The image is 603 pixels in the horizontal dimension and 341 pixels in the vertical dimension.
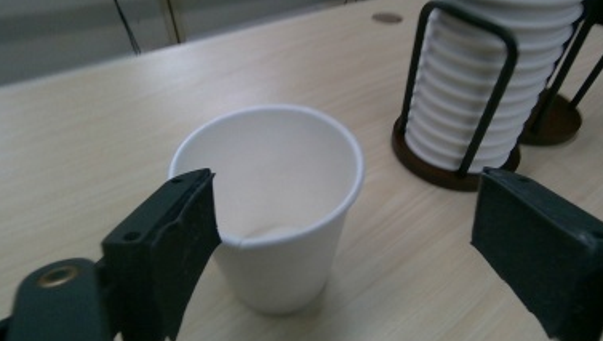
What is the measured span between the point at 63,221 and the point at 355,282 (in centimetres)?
20.6

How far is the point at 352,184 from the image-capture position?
151mm

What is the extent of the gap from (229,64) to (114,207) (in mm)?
219

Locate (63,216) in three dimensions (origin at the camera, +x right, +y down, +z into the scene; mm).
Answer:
(-169, 33, 249)

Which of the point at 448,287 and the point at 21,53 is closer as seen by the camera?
the point at 448,287

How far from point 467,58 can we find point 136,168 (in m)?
0.26

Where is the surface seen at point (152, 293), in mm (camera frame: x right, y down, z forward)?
(-26, 22, 62)

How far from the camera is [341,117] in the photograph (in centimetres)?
33.4

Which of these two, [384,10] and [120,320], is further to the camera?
[384,10]

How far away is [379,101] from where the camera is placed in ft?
1.17

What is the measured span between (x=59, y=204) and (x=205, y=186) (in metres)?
0.23

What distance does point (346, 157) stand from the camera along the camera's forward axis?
0.17m

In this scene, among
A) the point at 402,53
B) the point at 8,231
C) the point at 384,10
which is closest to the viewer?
the point at 8,231

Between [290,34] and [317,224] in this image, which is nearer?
[317,224]

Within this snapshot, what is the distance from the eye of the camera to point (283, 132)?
199mm

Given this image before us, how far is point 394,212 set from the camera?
252 millimetres

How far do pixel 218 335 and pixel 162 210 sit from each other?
0.484ft

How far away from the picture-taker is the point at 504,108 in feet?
0.73

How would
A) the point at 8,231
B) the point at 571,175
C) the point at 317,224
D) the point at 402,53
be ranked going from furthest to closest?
the point at 402,53 → the point at 571,175 → the point at 8,231 → the point at 317,224

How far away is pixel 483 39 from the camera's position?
196 millimetres

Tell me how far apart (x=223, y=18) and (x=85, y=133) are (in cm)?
132.2

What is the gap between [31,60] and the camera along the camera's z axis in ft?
3.88

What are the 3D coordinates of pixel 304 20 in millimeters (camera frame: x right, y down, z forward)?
(5, -225, 514)
